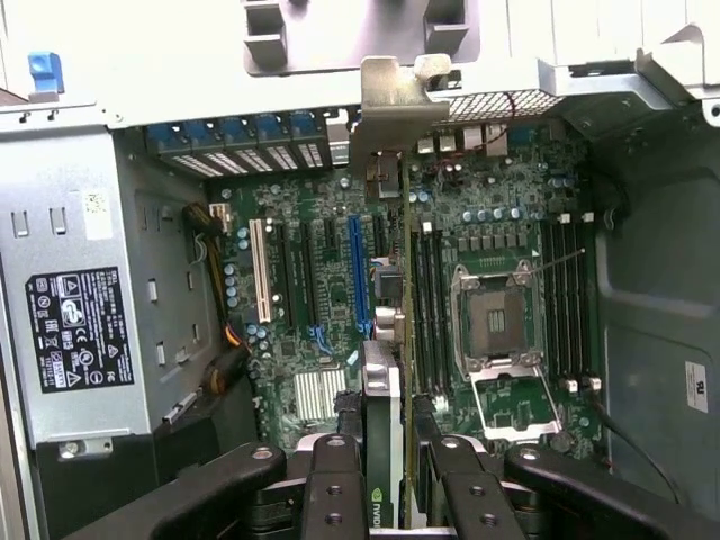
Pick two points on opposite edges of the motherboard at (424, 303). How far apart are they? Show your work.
Actual size ≈ 30.7 cm
Edges: (242, 320), (594, 288)
Size in pixels = √((594 - 242)² + (320 - 288)²) = 353 px
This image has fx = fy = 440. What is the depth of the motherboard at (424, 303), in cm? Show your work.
Distance = focal length × actual size / size in pixels = 440 × 30.7 / 353 = 38.3 cm
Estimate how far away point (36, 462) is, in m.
0.242
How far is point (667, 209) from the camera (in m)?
0.297
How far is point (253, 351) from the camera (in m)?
0.383
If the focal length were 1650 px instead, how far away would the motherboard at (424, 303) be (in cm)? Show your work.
Distance = focal length × actual size / size in pixels = 1650 × 30.7 / 353 = 143.5 cm
